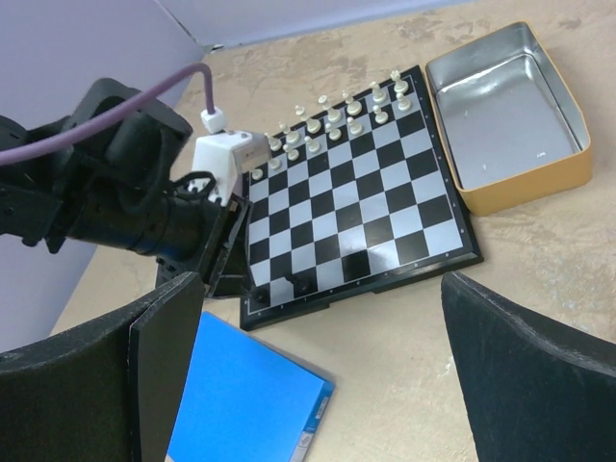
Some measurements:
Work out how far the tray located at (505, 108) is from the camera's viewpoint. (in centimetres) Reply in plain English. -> From the lens, the tray located at (505, 108) is about 45.4 centimetres away.
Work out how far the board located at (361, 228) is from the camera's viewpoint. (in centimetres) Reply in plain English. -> From the lens, the board located at (361, 228) is about 46.4 centimetres away.
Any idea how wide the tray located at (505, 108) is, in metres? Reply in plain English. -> The width across the tray located at (505, 108) works out to 0.131 metres.
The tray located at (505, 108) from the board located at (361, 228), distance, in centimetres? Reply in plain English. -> The Euclidean distance from the tray located at (505, 108) to the board located at (361, 228) measures 20.5 centimetres.
